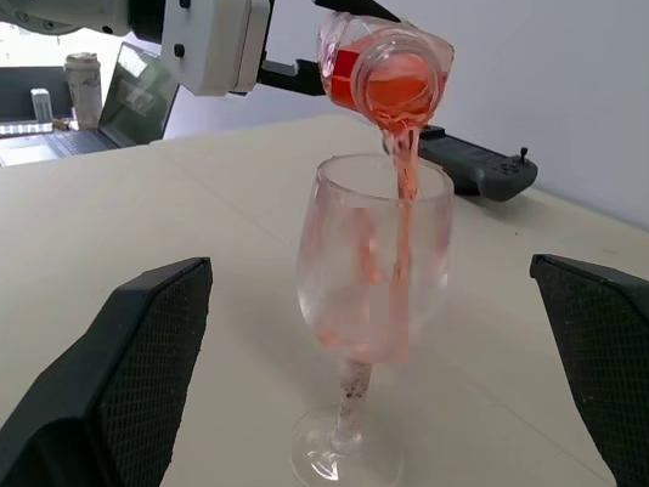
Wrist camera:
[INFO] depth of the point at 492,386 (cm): 34.2
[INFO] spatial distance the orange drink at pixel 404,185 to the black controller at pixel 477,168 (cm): 39.3
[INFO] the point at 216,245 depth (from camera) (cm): 47.6
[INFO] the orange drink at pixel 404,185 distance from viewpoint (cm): 22.3
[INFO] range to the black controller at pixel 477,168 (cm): 58.0
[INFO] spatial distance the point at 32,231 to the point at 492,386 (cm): 44.7
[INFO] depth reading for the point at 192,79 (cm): 21.0
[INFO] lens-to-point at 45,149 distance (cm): 94.7
